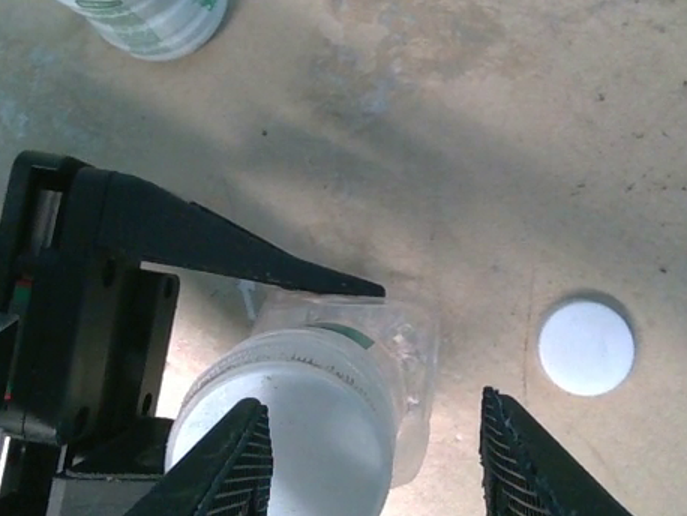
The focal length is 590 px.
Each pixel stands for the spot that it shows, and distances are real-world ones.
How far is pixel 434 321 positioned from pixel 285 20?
160 millimetres

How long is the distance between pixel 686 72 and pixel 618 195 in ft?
0.208

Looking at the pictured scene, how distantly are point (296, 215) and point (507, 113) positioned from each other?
0.108 m

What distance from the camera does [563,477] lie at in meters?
0.066

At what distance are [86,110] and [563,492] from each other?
0.966 ft

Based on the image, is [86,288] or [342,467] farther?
[86,288]

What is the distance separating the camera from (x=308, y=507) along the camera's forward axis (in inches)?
4.13

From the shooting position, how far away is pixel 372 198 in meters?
0.269

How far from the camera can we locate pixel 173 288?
207mm

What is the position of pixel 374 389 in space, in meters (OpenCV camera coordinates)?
(0.006, 0.024, 0.111)

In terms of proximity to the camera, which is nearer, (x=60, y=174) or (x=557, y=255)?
(x=60, y=174)

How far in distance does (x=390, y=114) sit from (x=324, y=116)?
31mm

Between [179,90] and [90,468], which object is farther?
[179,90]

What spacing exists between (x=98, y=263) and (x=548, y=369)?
179 millimetres

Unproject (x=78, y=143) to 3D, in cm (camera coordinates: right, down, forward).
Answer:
(-13.2, -5.7, 29.4)

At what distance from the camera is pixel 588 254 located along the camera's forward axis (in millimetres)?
253

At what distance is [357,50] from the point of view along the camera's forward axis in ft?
0.899

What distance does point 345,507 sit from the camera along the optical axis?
10.5 cm

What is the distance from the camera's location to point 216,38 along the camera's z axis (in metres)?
0.285

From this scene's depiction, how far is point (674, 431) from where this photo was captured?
24.4cm

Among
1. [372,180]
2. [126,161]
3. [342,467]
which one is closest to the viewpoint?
[342,467]

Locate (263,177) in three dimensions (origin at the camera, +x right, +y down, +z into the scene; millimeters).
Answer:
(-38, -38, 278)

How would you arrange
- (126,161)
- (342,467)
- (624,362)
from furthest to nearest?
(126,161) → (624,362) → (342,467)
